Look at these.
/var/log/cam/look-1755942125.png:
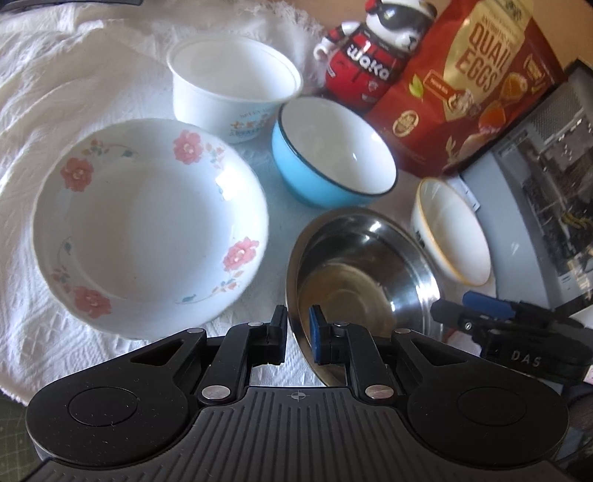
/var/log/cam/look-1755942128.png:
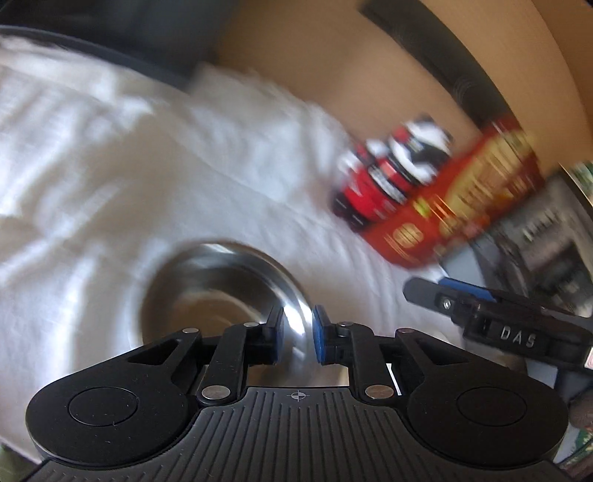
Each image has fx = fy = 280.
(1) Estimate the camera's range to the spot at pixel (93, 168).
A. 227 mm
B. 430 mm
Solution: A. 227 mm
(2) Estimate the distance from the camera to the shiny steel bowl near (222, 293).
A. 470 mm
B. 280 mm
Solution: B. 280 mm
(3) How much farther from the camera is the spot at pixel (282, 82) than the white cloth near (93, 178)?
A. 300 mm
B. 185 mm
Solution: B. 185 mm
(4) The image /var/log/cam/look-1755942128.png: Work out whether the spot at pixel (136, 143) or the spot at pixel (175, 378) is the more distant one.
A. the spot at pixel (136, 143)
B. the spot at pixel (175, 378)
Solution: A. the spot at pixel (136, 143)
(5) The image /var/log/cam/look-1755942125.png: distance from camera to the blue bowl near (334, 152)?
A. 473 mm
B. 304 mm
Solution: B. 304 mm
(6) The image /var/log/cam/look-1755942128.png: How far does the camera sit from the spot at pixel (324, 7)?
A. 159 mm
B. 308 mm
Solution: B. 308 mm
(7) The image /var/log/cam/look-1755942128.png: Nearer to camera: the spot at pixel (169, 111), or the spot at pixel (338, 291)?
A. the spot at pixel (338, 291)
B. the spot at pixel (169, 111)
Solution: B. the spot at pixel (169, 111)
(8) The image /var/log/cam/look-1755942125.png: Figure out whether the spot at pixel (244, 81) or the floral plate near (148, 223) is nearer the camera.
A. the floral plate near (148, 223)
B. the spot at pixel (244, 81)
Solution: A. the floral plate near (148, 223)
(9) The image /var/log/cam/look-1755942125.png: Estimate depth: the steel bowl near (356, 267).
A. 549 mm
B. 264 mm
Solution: B. 264 mm
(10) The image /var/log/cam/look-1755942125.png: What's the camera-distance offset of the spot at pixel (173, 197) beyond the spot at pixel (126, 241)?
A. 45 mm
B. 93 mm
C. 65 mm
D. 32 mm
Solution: D. 32 mm
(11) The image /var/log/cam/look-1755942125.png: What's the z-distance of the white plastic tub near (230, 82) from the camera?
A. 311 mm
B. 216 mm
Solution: A. 311 mm
